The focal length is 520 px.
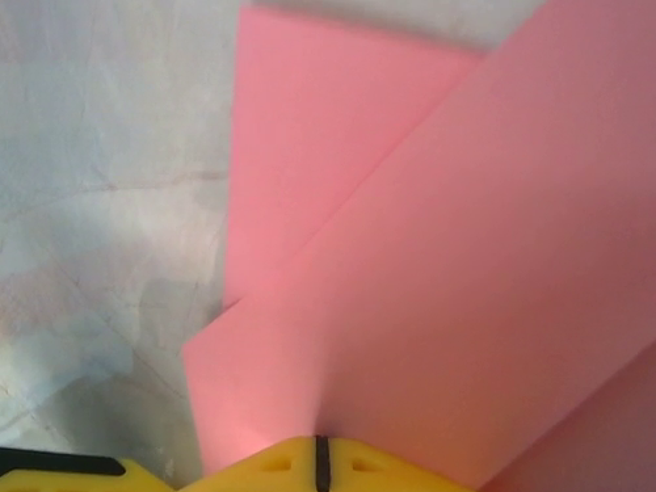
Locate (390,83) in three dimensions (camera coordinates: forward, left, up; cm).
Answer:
(6.5, -0.8, 2.0)

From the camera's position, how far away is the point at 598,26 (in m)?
0.051

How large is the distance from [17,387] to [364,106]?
7.71 inches

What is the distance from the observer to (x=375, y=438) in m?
0.084

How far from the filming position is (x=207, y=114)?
0.087 m

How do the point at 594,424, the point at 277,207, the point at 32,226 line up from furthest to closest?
the point at 32,226, the point at 277,207, the point at 594,424

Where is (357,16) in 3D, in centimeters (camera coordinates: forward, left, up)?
(6.6, -0.4, 2.9)

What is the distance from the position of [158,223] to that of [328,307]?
44mm

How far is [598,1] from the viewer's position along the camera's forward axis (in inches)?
1.98

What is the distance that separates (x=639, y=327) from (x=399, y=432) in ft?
0.128

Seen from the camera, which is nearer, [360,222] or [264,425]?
[360,222]

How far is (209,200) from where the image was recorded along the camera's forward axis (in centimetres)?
9.3

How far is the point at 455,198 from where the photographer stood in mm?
64

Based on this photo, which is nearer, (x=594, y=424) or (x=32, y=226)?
(x=594, y=424)

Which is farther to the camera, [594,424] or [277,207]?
[277,207]

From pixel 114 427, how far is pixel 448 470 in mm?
112

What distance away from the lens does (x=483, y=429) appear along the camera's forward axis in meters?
0.071

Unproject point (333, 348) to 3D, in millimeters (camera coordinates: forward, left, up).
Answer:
(84, -1, -17)

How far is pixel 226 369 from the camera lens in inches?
4.09

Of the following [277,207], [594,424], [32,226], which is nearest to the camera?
[594,424]

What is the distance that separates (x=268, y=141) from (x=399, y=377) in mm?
41

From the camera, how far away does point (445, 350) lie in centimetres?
7.1
